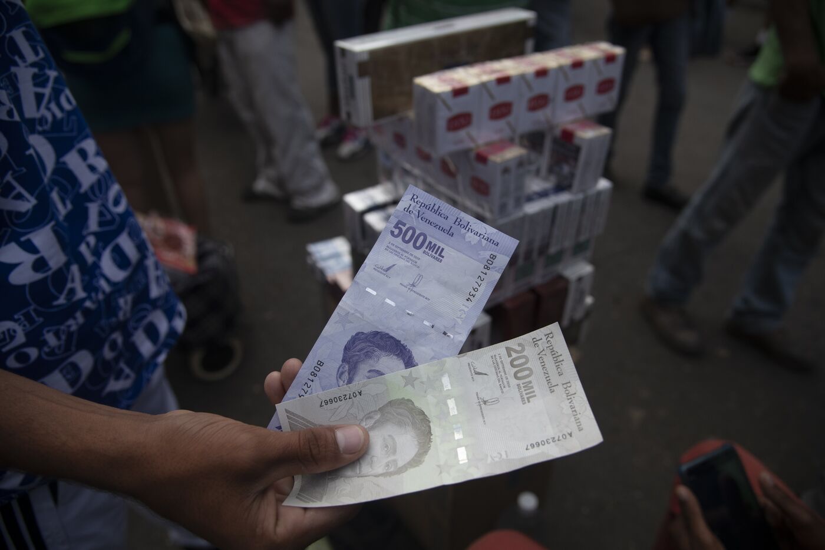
the blue 500 mil banknote at (408, 297) grip opening (m):
0.070
front-most of the white cardboard box at (421, 55), the blue 500 mil banknote at (408, 297):
blue 500 mil banknote
the green 200 mil banknote at (451, 420) z-depth (m):
0.318
the blue 500 mil banknote at (408, 297) estimated length (m):
0.156
the white cardboard box at (421, 55) to the green 200 mil banknote at (451, 420) dist (m):
0.400
